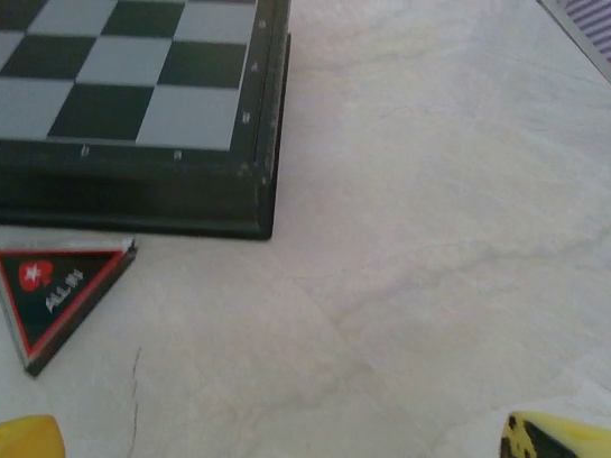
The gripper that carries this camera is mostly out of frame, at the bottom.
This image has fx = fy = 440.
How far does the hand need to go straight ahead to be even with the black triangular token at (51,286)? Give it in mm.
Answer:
About 97 mm.
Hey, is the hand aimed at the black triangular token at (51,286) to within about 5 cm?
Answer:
No
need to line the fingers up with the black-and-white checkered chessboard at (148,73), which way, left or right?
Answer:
Hmm, left.
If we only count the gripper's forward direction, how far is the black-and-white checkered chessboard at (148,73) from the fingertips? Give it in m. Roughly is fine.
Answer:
0.17 m or so.
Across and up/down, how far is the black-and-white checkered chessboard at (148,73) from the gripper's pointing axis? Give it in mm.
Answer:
Shift 64 mm left and 64 mm up.
